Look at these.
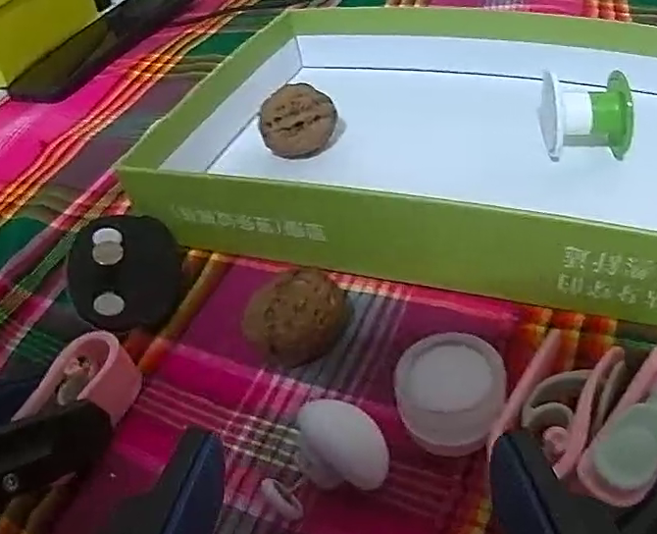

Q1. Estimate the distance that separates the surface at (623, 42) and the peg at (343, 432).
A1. Roughly 21.5 centimetres in a straight line.

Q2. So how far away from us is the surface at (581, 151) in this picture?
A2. Estimated at 22.2 centimetres.

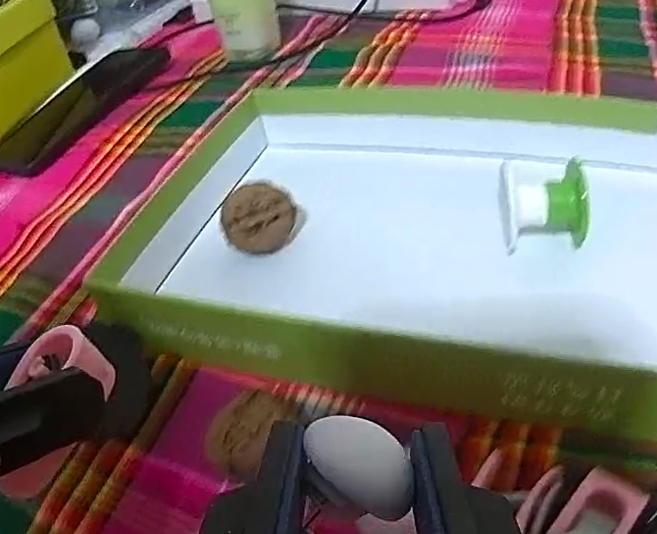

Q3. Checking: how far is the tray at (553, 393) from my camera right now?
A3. Depth: 16.0 centimetres.

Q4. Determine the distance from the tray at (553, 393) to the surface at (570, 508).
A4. I get 3.6 centimetres.

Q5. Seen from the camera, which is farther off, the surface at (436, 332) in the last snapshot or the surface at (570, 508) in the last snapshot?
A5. My answer is the surface at (436, 332) in the last snapshot.

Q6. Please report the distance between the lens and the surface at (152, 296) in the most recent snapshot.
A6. Its depth is about 20.0 centimetres.

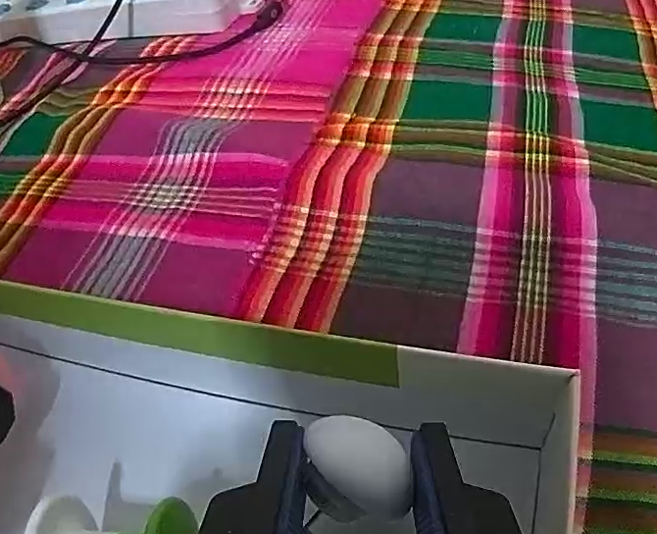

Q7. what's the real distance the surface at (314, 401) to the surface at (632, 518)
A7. About 8.3 centimetres.

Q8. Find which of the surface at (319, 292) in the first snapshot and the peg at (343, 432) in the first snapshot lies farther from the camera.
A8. The farther one is the surface at (319, 292) in the first snapshot.

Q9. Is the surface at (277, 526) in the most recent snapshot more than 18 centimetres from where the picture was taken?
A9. Nope

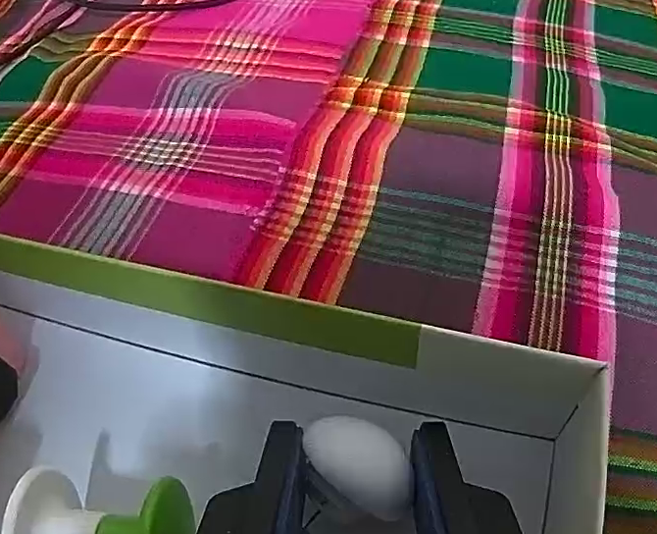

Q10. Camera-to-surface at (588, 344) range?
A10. Approximately 14.7 centimetres.

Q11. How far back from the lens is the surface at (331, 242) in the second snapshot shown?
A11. Somewhere near 25.5 centimetres.

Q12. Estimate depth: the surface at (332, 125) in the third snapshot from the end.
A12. Its depth is about 30.0 centimetres.

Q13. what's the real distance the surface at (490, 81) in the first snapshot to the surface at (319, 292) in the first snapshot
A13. About 16.1 centimetres, straight-line.

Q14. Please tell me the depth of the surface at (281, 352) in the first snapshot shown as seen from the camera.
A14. Somewhere near 16.4 centimetres.

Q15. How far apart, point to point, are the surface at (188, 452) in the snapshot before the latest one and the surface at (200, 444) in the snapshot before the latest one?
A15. approx 0.4 centimetres

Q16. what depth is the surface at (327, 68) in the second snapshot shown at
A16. It's 38.9 centimetres away.

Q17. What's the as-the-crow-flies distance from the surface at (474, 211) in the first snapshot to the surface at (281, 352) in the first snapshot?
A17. approx 6.5 centimetres

